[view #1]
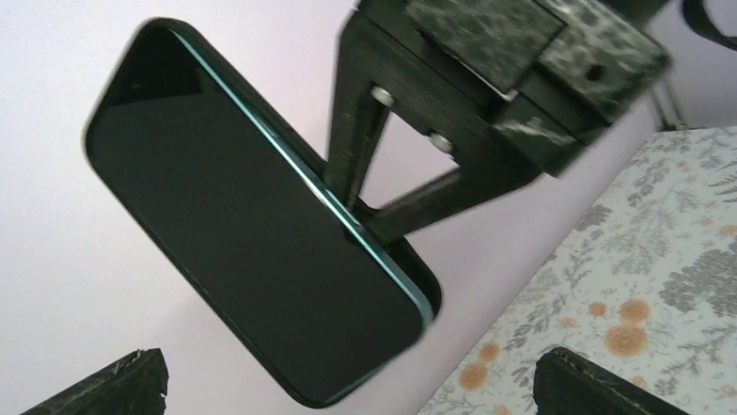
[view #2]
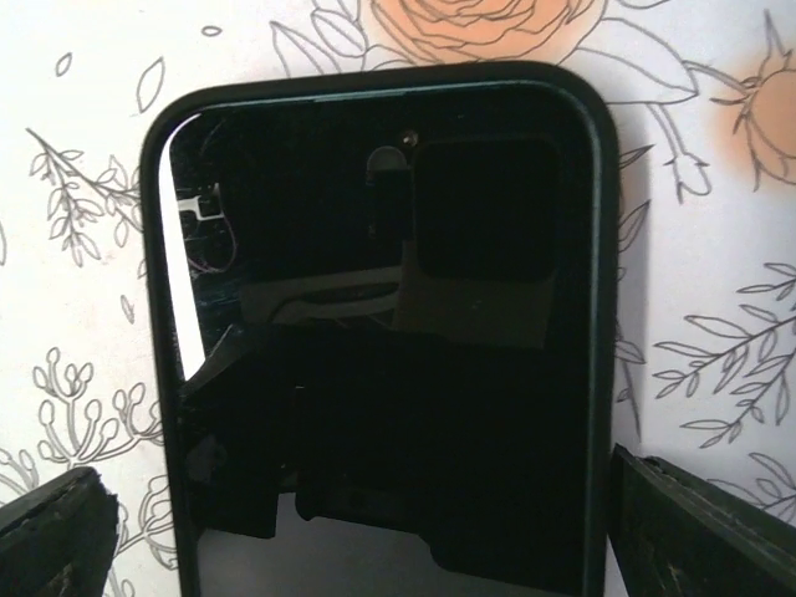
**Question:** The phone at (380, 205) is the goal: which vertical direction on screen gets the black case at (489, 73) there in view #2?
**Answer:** down

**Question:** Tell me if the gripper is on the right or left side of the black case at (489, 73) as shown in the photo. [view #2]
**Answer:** left

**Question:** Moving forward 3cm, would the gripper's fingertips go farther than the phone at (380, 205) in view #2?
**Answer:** Yes

